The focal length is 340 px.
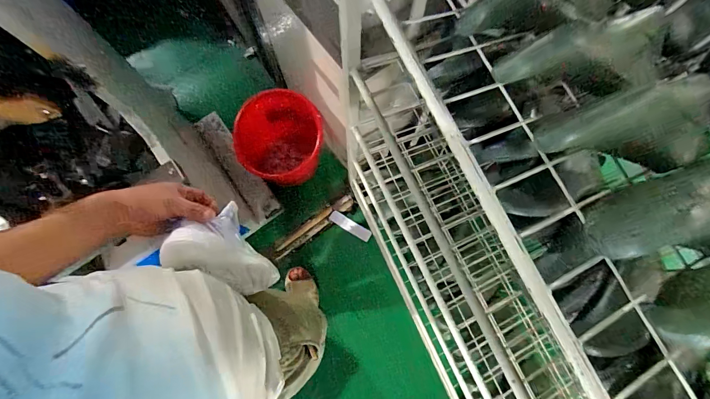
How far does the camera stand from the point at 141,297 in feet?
1.191

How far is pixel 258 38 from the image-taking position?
151.6cm

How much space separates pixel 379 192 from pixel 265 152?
1.943 feet

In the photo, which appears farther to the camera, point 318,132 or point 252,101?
point 318,132

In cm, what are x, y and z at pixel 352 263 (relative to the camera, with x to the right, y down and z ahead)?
(-1.3, 28.6, 151.6)

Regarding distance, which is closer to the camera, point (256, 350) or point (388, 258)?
point (256, 350)

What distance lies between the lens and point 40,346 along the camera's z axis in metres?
0.238

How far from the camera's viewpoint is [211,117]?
1436 mm

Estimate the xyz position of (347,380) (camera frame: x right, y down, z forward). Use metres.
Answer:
(-0.032, 0.768, 1.443)

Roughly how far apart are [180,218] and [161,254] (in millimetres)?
65

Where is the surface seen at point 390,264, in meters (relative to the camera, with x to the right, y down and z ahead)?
(0.131, 0.237, 1.245)

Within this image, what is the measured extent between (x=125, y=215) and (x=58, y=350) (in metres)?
0.284

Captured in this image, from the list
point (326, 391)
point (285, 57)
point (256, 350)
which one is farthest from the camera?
point (285, 57)

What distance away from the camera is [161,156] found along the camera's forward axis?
78.7 centimetres

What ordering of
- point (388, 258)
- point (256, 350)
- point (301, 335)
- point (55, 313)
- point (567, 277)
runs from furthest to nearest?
point (388, 258) > point (301, 335) > point (256, 350) > point (567, 277) > point (55, 313)

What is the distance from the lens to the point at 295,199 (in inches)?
61.06

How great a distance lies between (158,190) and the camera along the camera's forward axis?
0.512 m

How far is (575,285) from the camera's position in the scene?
19.71 inches

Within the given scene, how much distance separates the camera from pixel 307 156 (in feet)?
5.055

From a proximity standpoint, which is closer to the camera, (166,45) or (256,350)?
(256,350)

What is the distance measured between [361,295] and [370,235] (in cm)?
27.3

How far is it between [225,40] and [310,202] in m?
0.816

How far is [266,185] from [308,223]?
0.252 metres
